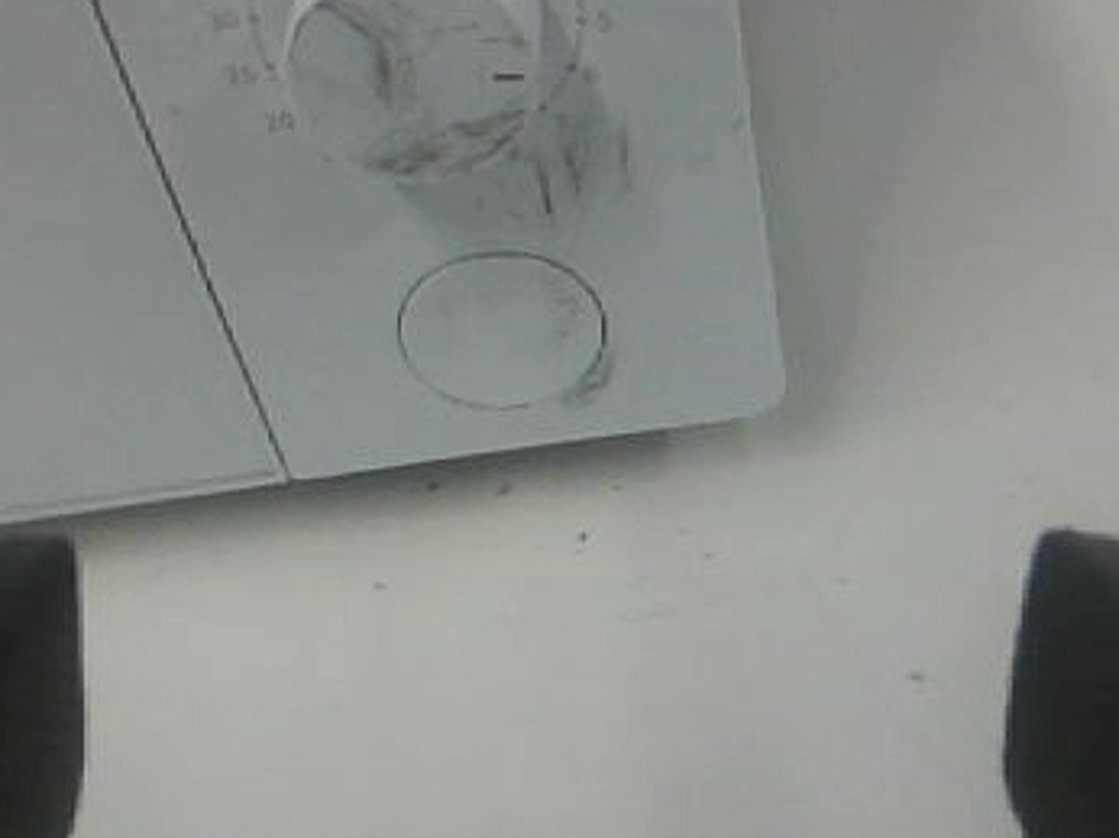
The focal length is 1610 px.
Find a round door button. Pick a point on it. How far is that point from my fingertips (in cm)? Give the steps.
Where the fingertips would meet: pixel (550, 648), depth ≈ 12.0 cm
Round door button: pixel (502, 331), depth ≈ 27.5 cm
Forward = object depth − fingertip depth = 27.5 − 12.0 = 15.5 cm
Right of the fingertips ≈ -0.8 cm
Down from the fingertips ≈ -1.4 cm
Total distance = √(forward² + right² + down²) = √(15.5² + (-0.8)² + (-1.4)²) = 15.6 cm
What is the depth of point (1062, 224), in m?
0.342
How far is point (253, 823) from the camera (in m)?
0.263
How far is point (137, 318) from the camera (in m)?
0.274
